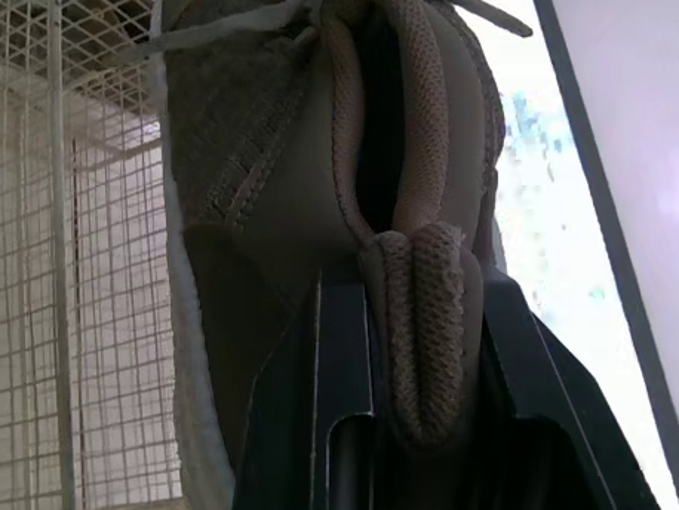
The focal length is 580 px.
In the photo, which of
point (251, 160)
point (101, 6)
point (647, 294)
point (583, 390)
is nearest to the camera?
point (583, 390)

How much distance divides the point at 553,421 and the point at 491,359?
0.010m

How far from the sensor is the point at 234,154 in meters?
0.112

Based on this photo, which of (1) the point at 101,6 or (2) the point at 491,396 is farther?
(1) the point at 101,6

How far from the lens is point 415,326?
0.227 ft

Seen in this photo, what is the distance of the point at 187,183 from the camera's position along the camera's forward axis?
119 millimetres

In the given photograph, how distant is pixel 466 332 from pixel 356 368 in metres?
0.015

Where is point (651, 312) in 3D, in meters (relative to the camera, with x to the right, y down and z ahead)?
(0.530, 0.096, 0.972)

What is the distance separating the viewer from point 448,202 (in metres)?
0.083

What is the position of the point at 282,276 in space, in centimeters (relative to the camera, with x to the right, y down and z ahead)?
(-0.9, 0.3, 9.5)

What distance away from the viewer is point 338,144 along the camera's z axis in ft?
0.311

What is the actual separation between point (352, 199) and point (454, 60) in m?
0.029

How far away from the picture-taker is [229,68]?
0.393 feet

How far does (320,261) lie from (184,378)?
4.2 cm

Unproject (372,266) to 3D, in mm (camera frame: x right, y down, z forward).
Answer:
(4, 1, 74)

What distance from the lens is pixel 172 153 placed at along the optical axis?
125 mm

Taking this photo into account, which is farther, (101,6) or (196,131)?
(101,6)

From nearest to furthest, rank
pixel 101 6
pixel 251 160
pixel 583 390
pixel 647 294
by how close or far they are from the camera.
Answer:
pixel 583 390
pixel 251 160
pixel 101 6
pixel 647 294

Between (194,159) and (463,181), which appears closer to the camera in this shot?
(463,181)

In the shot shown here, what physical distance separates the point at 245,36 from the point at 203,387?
2.74 inches

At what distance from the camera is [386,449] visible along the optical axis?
6.4 cm

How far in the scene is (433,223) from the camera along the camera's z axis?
74 mm

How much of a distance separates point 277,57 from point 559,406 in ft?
0.268
